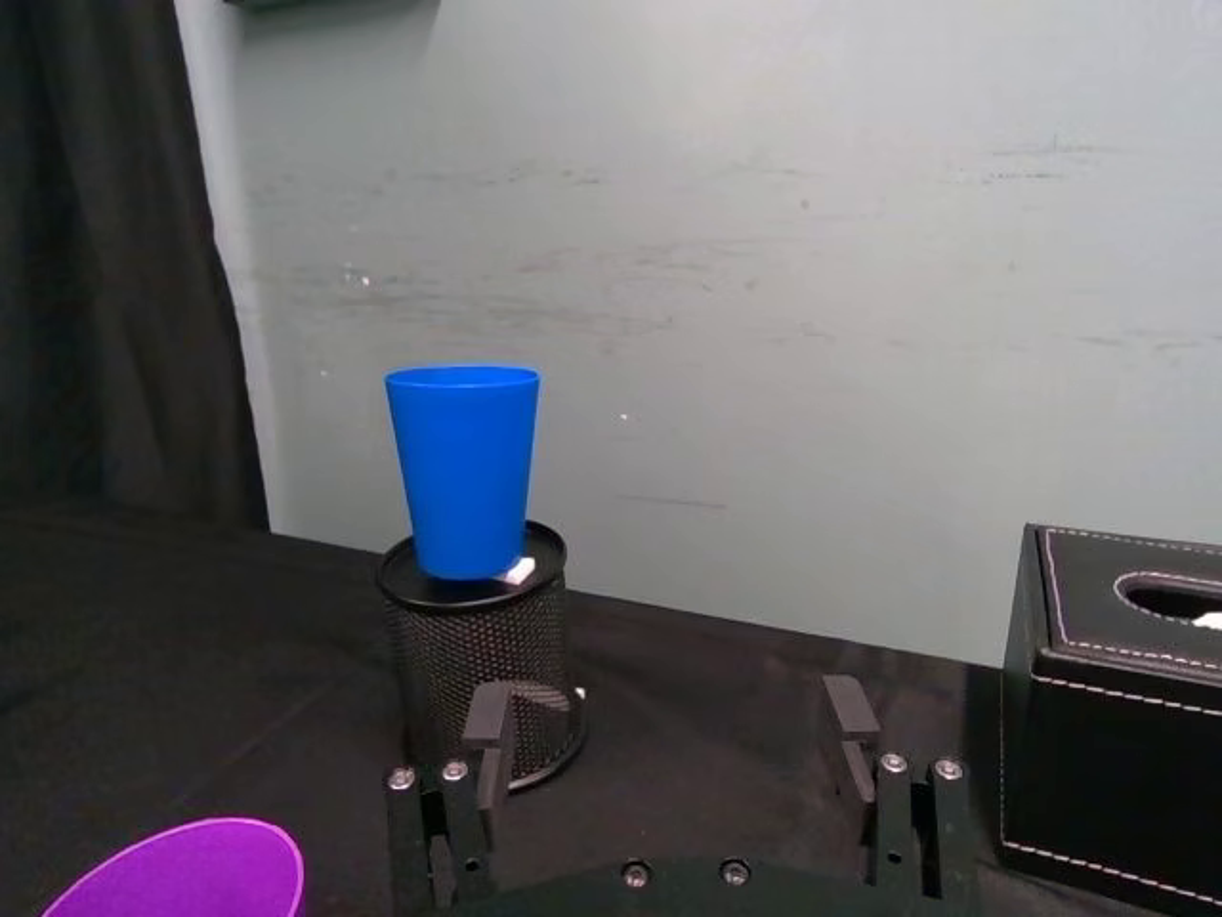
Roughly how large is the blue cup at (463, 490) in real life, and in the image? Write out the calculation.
True span ≈ 9.0 cm
Endpoints: (463, 367), (463, 579)
Span in pixels = 579 − 367 = 212 px
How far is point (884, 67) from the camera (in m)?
0.609
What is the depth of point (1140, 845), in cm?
25.7
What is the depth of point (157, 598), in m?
0.520
